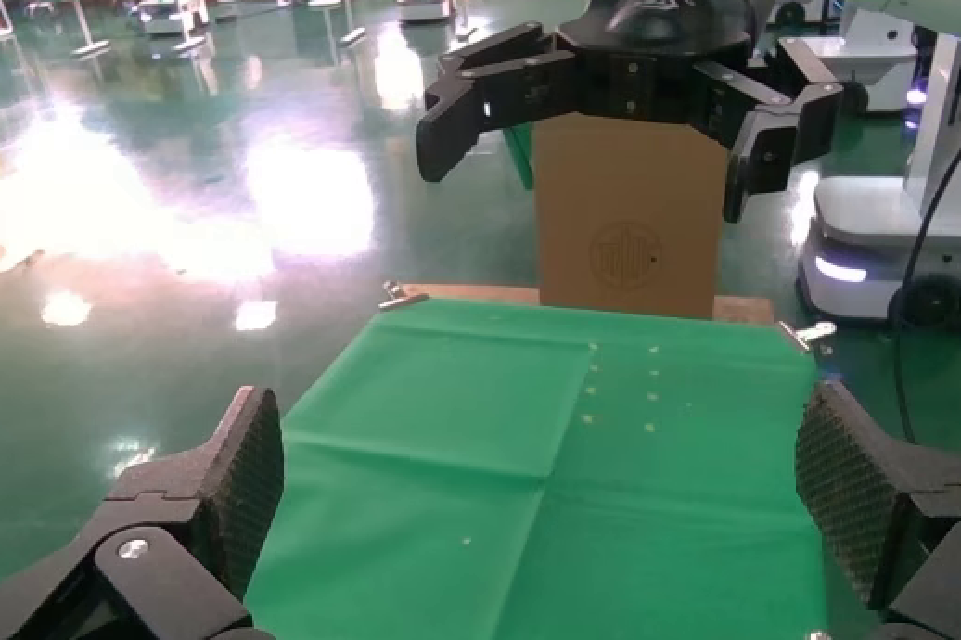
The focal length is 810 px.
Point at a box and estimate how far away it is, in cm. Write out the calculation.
Location: (629, 177)
Endpoints: (537, 208), (722, 223)
Size in pixels = √((722 − 537)² + (223 − 208)²) = 186 px
Actual size ≈ 36.4 cm
Distance = focal length × actual size / size in pixels = 810 × 36.4 / 186 = 158.5 cm
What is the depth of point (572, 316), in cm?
107.8
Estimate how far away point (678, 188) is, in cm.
155.3
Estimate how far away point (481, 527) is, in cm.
76.3
